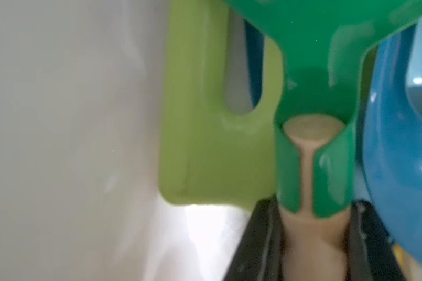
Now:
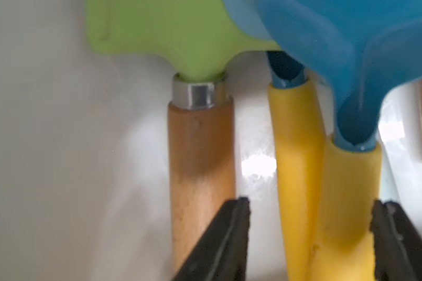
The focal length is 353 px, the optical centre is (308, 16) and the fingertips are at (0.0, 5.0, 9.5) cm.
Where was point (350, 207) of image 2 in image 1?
out of view
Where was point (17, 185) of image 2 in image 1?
out of view
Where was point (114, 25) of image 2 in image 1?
[190, 176]
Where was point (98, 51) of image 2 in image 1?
[168, 196]
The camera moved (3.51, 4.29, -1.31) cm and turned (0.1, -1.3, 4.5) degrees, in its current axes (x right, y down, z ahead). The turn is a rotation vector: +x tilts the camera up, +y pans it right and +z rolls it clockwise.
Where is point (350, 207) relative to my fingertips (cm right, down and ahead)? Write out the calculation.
Match in image 1: out of view, so can't triangulate
Estimated depth ≈ 9.5 cm
Right of the camera ≈ 1.1 cm
Down from the camera ≈ 4.8 cm
From the fingertips = (right, down, depth) − fingertips = (1.1, 4.8, 9.5) − (0.0, 5.0, 9.5) = (1.1, -0.2, 0.0) cm
Between the fingers? yes
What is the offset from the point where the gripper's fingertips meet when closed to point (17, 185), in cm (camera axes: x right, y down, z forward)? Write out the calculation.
Match in image 1: out of view, so can't triangulate
Estimated depth ≈ 8.6 cm
Right of the camera ≈ -7.1 cm
Down from the camera ≈ 3.9 cm
From the fingertips = (right, down, depth) − fingertips = (-7.1, 3.9, 8.6) − (0.0, 5.0, 9.5) = (-7.1, -1.1, -0.9) cm
Between the fingers? no
